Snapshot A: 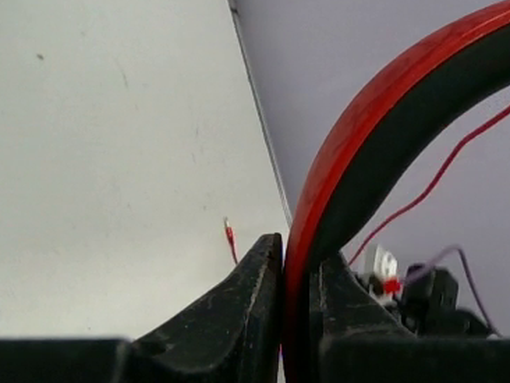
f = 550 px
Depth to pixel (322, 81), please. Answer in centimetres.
92.1cm
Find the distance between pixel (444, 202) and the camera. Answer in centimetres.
82.3cm
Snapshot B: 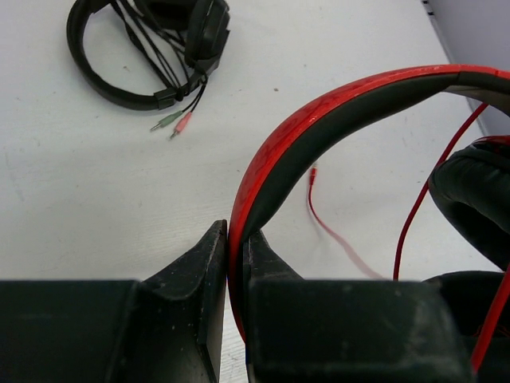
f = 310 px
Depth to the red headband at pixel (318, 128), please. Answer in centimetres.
10.9cm
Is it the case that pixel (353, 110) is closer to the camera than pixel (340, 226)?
Yes
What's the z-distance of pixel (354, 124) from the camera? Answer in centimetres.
11.2cm
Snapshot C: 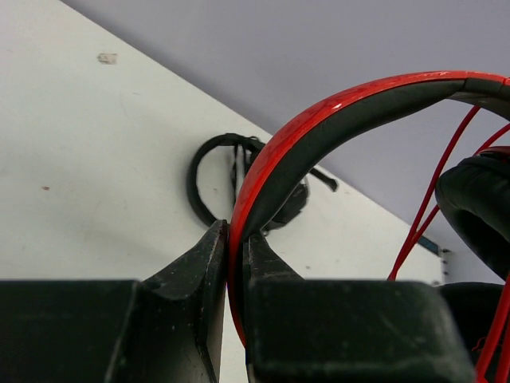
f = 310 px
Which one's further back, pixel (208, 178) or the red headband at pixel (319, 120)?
Pixel (208, 178)
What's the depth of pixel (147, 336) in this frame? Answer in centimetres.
4.2cm
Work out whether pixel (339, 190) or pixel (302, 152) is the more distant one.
Pixel (339, 190)
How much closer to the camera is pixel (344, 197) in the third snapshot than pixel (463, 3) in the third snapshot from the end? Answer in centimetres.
13.4cm
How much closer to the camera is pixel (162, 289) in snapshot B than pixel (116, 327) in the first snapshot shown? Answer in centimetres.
51.0cm
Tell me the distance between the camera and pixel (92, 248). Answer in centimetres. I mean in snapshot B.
33.3cm
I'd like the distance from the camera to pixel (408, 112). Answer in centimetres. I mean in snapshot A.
11.0cm
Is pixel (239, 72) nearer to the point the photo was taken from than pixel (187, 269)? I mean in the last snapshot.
No
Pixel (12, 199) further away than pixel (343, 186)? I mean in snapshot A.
Yes
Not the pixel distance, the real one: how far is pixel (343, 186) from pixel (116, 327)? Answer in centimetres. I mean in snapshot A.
51.3cm
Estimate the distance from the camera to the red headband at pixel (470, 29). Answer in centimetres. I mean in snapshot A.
10.7cm
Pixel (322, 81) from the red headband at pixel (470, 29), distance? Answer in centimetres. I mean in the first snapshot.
83.1cm
